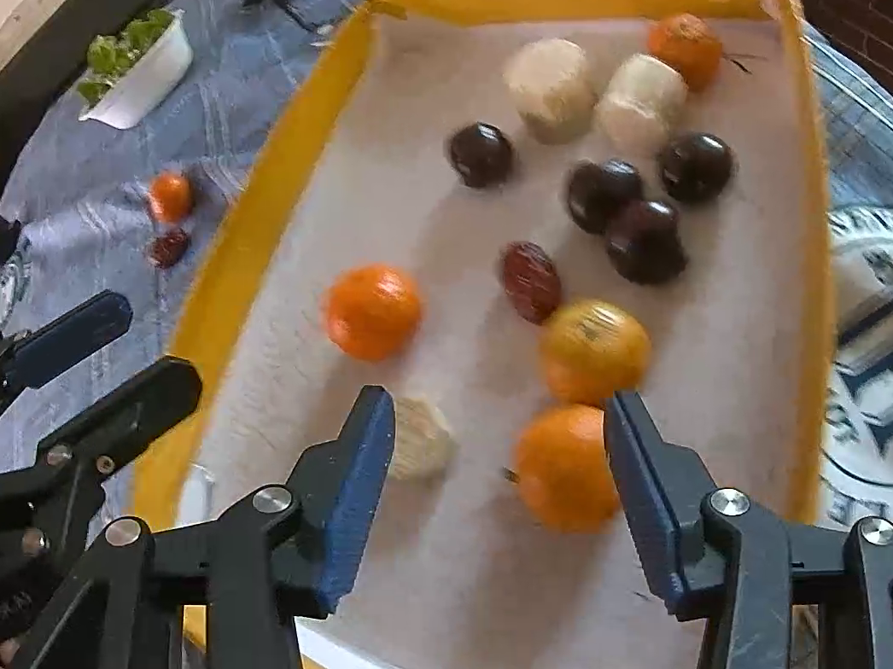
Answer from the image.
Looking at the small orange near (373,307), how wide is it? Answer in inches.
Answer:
1.5 inches
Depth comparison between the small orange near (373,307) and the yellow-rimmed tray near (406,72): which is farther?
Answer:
the yellow-rimmed tray
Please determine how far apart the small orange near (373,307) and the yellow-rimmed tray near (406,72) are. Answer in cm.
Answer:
16.3 centimetres
